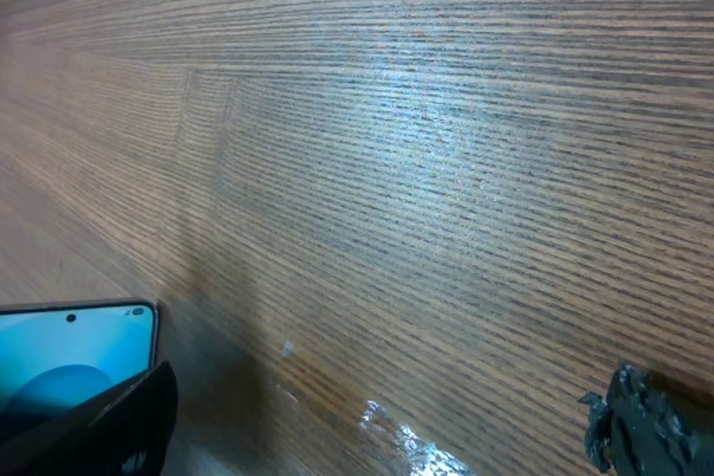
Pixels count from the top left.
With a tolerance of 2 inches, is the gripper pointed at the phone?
no

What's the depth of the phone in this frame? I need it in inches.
6.0 inches

